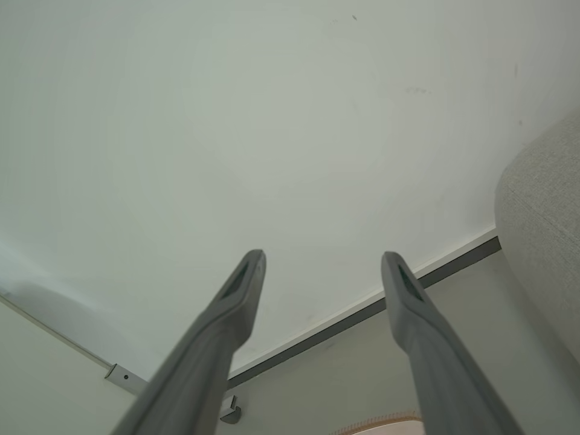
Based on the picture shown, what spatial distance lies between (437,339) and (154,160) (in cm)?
71.3

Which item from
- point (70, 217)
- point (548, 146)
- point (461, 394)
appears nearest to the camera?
point (461, 394)

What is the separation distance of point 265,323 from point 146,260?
0.37m

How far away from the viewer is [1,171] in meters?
0.75

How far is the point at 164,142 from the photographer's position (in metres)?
0.66

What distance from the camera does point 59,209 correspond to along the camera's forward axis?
0.79 m

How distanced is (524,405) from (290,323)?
59.8cm

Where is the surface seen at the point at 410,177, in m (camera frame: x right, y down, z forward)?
(0.255, -0.085, 0.607)

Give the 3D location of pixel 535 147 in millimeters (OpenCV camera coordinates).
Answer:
(299, -88, 328)

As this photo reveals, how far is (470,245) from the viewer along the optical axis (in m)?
0.65

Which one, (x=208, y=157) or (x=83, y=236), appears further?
(x=83, y=236)

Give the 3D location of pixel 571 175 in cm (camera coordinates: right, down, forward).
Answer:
(27.4, -4.3, 25.3)

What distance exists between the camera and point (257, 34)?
0.54m

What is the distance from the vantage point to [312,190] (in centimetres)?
65.6

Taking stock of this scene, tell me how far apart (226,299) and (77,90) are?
0.73 metres

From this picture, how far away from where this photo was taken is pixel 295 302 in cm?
82.1

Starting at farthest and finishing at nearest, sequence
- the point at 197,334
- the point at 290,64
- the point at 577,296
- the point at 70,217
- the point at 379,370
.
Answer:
the point at 70,217 > the point at 379,370 > the point at 290,64 > the point at 577,296 > the point at 197,334

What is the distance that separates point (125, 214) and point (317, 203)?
46.5 centimetres

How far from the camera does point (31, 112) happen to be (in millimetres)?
668

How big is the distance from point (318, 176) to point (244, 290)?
56.8 cm

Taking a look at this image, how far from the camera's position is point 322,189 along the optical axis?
65.2 cm

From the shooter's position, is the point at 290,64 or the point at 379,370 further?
the point at 379,370

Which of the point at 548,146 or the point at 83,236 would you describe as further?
the point at 83,236
